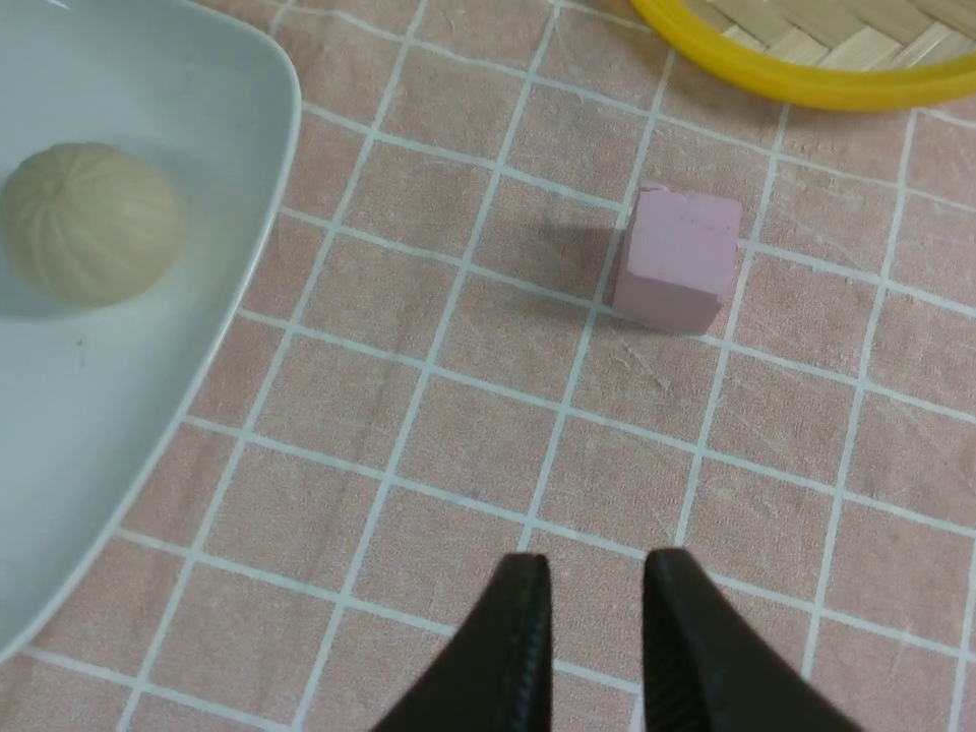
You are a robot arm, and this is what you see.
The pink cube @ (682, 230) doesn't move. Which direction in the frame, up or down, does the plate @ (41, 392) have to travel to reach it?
up
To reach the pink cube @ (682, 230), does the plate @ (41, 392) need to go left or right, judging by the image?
right
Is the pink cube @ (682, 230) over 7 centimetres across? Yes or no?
no
